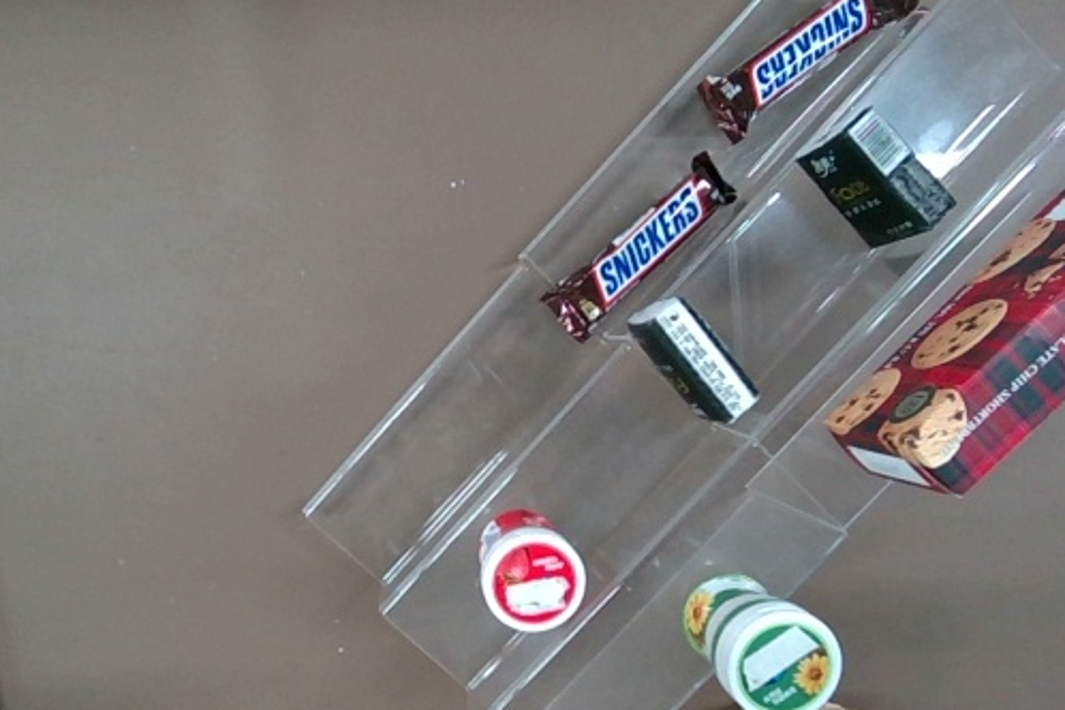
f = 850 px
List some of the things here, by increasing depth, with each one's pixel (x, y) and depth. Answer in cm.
1. white cup with red lid: [533, 580], 39.4 cm
2. small black box: [869, 172], 42.8 cm
3. brown chocolate bar: [589, 294], 50.1 cm

